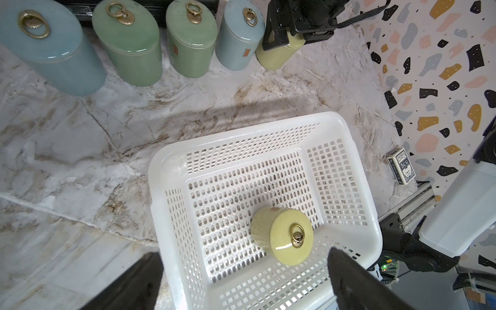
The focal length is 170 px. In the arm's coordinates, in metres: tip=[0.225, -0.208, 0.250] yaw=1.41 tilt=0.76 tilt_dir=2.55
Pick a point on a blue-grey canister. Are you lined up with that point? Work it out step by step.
Blue-grey canister: pixel (42, 33)
Where the gripper would land if it went straight down: (197, 218)
Error right in the image: about -0.190 m
Error up in the image: about 0.202 m
Image right, in the arm's axes = (cos(yaw), sin(yaw)) = (cos(1.41), sin(1.41)) = (0.160, 0.987)
Image up, in the arm's axes = (-sin(yaw), cos(yaw)) = (-0.987, 0.160)
Move = error right * image right + error up * image up = -0.190 * (0.160, 0.987) + 0.202 * (-0.987, 0.160) = (-0.230, -0.155) m
Goal = tip + move = (0.225, -0.208) + (-0.230, -0.155) = (-0.005, -0.363) m
Distance to move = sqrt((-0.230)^2 + (-0.155)^2) = 0.277 m
Lined up (within 0.02 m)? 0.277 >= 0.02, so no
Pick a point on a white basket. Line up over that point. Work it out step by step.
White basket: pixel (290, 163)
Where the gripper would land if it went straight down: (197, 218)
Error right in the image: about 0.200 m
Error up in the image: about 0.105 m
Image right, in the arm's axes = (cos(yaw), sin(yaw)) = (cos(1.41), sin(1.41)) = (0.160, 0.987)
Image up, in the arm's axes = (-sin(yaw), cos(yaw)) = (-0.987, 0.160)
Move = error right * image right + error up * image up = 0.200 * (0.160, 0.987) + 0.105 * (-0.987, 0.160) = (-0.072, 0.214) m
Goal = tip + move = (0.225, -0.208) + (-0.072, 0.214) = (0.153, 0.006) m
Distance to move = sqrt((-0.072)^2 + 0.214^2) = 0.226 m
Lined up before the move (within 0.02 m)? 0.226 >= 0.02, so no
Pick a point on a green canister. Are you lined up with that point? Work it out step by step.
Green canister: pixel (124, 24)
Where the gripper would land if it went straight down: (197, 218)
Error right in the image: about -0.115 m
Error up in the image: about 0.242 m
Image right, in the arm's axes = (cos(yaw), sin(yaw)) = (cos(1.41), sin(1.41)) = (0.160, 0.987)
Image up, in the arm's axes = (-sin(yaw), cos(yaw)) = (-0.987, 0.160)
Move = error right * image right + error up * image up = -0.115 * (0.160, 0.987) + 0.242 * (-0.987, 0.160) = (-0.257, -0.075) m
Goal = tip + move = (0.225, -0.208) + (-0.257, -0.075) = (-0.032, -0.283) m
Distance to move = sqrt((-0.257)^2 + (-0.075)^2) = 0.268 m
Lined up (within 0.02 m)? 0.268 >= 0.02, so no
